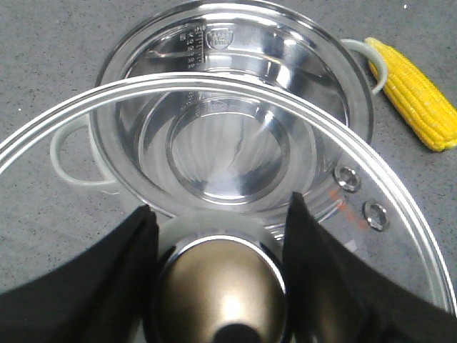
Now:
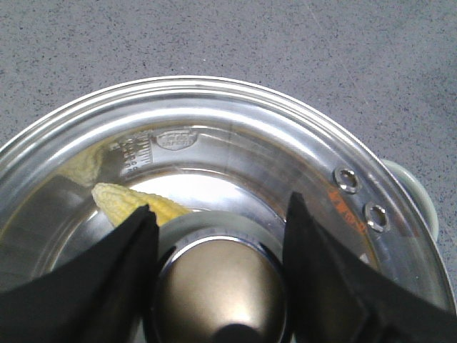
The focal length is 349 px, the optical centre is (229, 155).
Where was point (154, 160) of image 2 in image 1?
[204, 58]
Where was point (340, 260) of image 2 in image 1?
on the gripper
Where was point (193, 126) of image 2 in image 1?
[229, 27]
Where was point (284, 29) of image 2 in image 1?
out of view
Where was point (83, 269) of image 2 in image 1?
on the gripper
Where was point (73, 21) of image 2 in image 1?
out of view
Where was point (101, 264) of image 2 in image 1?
on the gripper
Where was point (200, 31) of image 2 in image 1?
out of view
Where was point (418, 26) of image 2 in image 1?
out of view
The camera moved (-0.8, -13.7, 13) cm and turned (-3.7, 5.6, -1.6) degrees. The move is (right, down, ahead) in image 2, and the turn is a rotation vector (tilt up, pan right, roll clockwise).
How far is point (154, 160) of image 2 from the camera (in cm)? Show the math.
Match in image 1: (204, 58)
Lens distortion: small
Corrected for the turn = (204, 58) rotated by (3.7, -5.6, 1.6) degrees = (172, 31)
Shift in y = 31 - 160 = -129 px
Pixels from centre = 31 - 155 = -124 px
Depth = (focal length * move down - pixels from centre * move ahead) / shift = (349 * (-13.7) - (-124) * 13) / (-129) = (-4781.3 - (-1612)) / (-129) = -3169.3 / (-129) = 24.6 cm
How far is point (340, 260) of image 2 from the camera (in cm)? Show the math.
Match in image 1: it moves with the camera, so can't triangulate
Estimated depth ~ 8.7 cm
